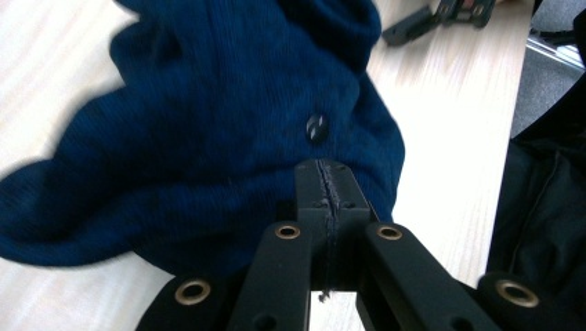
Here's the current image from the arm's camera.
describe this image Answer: A black gripper is positioned over a crumpled navy garment with a dark shiny button, lying on a light wood-look table.
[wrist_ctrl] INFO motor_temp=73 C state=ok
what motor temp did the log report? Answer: 73 C
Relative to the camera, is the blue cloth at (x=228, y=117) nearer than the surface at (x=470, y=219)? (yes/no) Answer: Yes
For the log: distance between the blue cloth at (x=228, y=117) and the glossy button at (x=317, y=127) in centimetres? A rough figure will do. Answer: 4 centimeters
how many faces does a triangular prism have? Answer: A triangular prism has five faces.
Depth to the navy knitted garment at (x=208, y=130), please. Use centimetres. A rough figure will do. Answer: 13 centimeters
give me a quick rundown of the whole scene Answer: A rumpled dark blue garment lies on a light wood-look surface, with black gripper fingers reaching in from the bottom. Another dark mechanical part sits near the top right, and there's black fabric along the right edge with grey flooring beyond the table.
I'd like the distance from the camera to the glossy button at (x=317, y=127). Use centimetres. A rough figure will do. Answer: 13 centimeters
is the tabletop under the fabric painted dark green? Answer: no, it's pale wood grain
